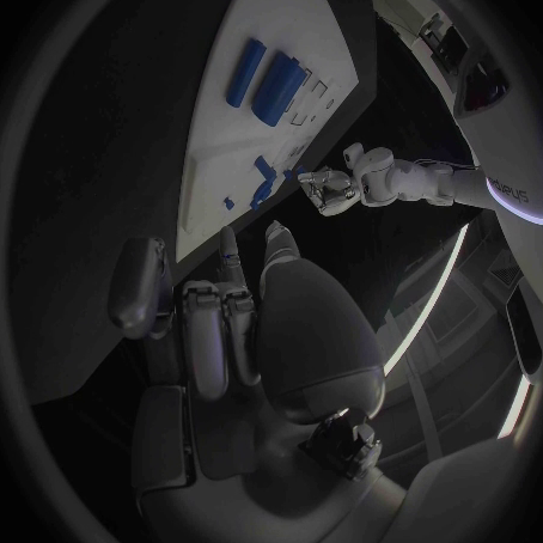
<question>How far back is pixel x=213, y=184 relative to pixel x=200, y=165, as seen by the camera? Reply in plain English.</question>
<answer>Looks like 0.047m.</answer>
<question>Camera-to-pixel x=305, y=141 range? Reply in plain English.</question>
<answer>Looks like 0.348m.</answer>
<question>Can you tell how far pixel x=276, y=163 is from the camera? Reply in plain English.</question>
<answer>About 0.330m.</answer>
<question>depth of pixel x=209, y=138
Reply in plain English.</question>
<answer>I'd say 0.138m.</answer>
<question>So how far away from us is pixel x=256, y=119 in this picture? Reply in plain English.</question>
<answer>It's about 0.166m away.</answer>
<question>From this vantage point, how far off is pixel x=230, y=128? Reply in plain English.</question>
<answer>The camera is 0.149m from pixel x=230, y=128.</answer>
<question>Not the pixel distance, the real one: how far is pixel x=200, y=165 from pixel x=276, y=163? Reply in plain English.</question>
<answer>My estimate is 0.234m.</answer>
